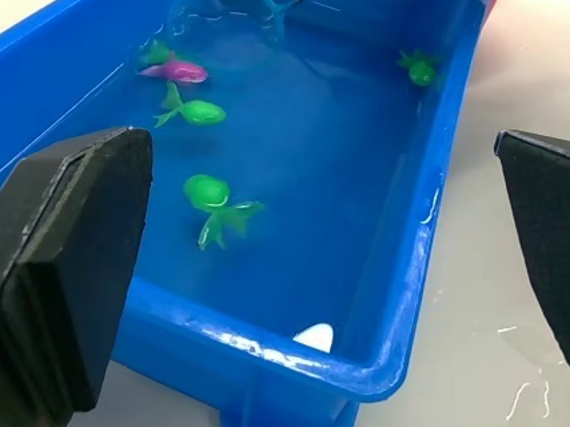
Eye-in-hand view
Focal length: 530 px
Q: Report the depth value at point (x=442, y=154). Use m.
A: 0.209 m
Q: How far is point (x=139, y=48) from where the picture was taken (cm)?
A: 30.4 cm
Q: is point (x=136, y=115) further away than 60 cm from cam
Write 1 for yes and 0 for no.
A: 0
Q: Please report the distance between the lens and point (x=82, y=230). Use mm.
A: 65 mm
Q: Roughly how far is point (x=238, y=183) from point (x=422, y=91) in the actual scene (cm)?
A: 15.1 cm
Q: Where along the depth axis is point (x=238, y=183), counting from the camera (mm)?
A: 261 mm
